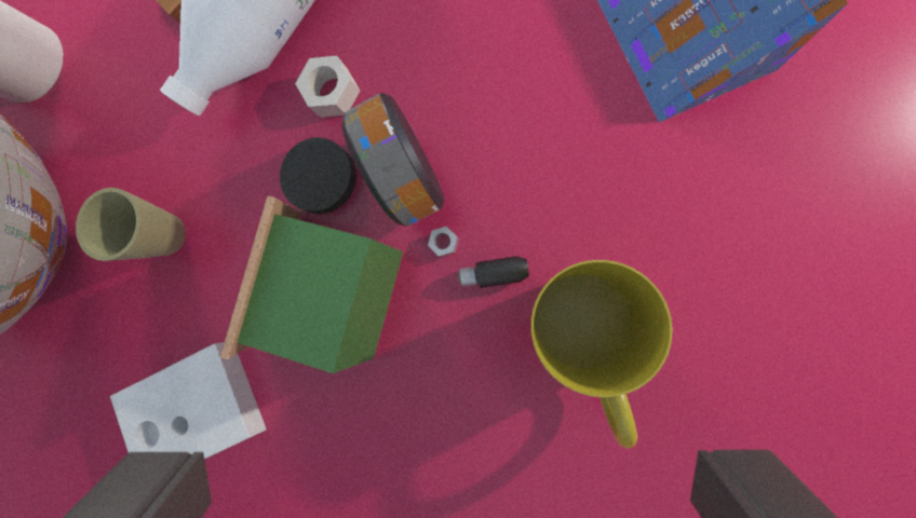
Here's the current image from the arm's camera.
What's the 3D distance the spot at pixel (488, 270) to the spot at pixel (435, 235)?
About 48 mm.
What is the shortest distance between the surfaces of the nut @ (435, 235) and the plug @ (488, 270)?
About 13 mm.
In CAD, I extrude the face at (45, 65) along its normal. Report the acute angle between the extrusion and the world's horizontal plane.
About 0°.
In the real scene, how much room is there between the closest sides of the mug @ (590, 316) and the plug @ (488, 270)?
About 14 mm.
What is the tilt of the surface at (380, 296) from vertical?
About 0°.
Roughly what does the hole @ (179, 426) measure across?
About 14 mm.
